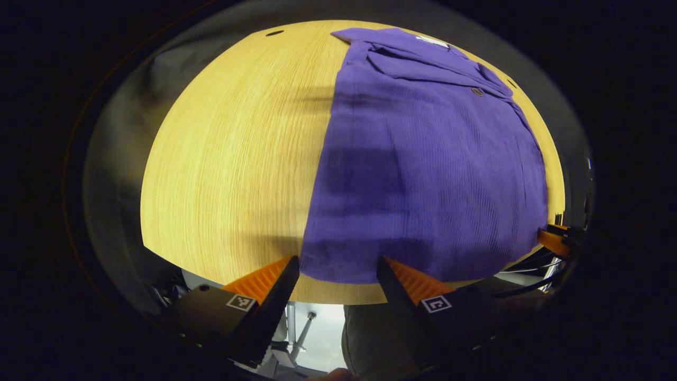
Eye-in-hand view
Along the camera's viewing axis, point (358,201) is 14.6 centimetres out.
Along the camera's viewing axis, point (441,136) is 15.0 centimetres out.
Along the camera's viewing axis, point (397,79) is 16.1 centimetres out.
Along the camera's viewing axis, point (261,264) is 14.7 centimetres out.
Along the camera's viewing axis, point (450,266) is 12.8 centimetres out.
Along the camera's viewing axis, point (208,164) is 16.1 centimetres out.
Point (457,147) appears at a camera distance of 14.6 centimetres.
